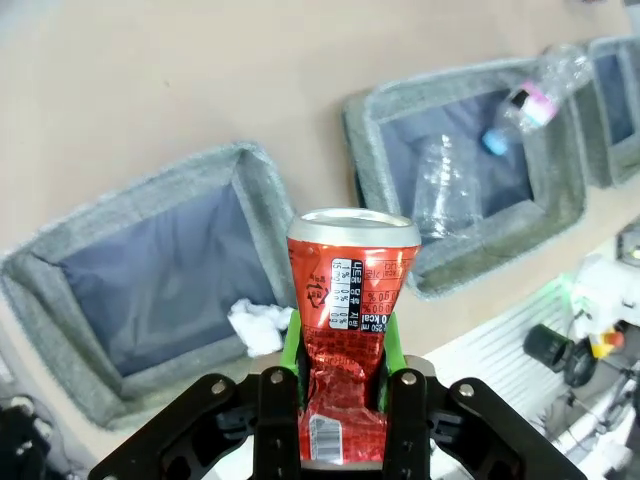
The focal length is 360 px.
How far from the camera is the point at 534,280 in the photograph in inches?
19.37

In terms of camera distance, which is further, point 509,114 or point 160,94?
point 509,114

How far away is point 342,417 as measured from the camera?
0.12m

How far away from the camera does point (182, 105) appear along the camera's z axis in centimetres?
33.2

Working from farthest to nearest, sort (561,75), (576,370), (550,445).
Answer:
(576,370), (561,75), (550,445)

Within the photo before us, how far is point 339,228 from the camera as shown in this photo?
10.8 centimetres

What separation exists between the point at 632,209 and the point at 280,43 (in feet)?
2.33

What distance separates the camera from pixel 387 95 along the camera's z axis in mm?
369

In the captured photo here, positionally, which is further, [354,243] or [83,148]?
[83,148]

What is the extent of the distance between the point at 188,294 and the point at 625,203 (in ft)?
2.49

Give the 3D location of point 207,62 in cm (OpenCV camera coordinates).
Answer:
(-11.9, -18.8, 32.8)

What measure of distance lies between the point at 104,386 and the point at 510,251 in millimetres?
497

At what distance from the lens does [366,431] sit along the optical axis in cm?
12.1

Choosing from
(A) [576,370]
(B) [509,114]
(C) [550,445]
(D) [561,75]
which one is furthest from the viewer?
(A) [576,370]

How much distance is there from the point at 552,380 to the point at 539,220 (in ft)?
2.00

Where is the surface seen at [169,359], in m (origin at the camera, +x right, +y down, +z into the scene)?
(-0.177, 0.131, 0.377)

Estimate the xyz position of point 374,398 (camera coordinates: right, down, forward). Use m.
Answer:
(0.018, 0.055, 0.122)

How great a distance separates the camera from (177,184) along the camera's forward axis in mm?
333

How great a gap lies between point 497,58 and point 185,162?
0.41 m

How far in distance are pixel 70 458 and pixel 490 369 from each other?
187.1 cm

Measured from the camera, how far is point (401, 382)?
0.10 m

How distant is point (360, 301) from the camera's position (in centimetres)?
11.2

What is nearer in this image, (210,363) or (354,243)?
(354,243)
